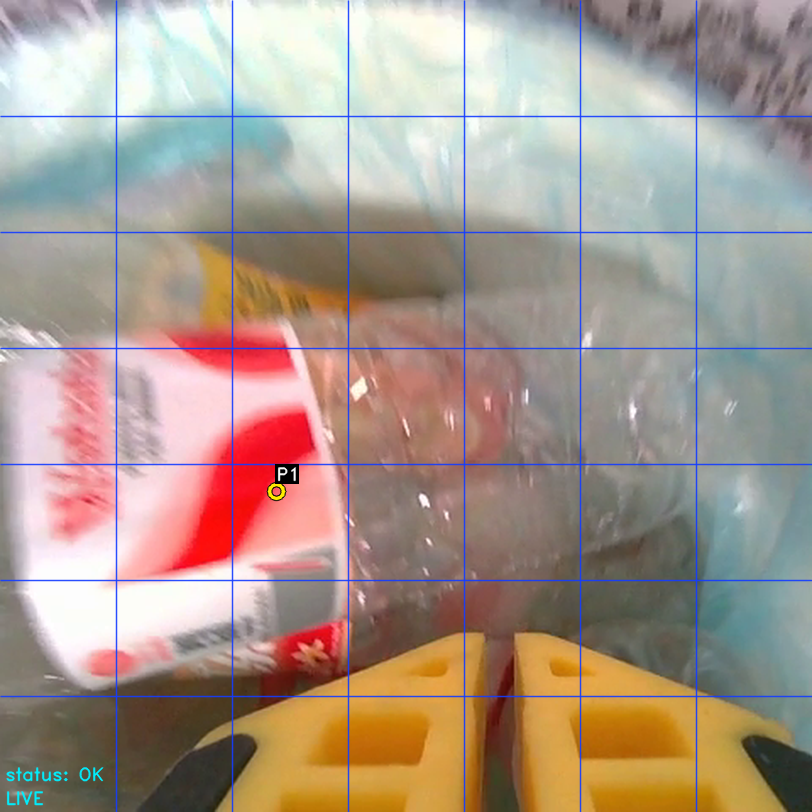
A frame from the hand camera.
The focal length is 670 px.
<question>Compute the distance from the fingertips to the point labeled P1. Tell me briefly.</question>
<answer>Something like 2.0in.</answer>
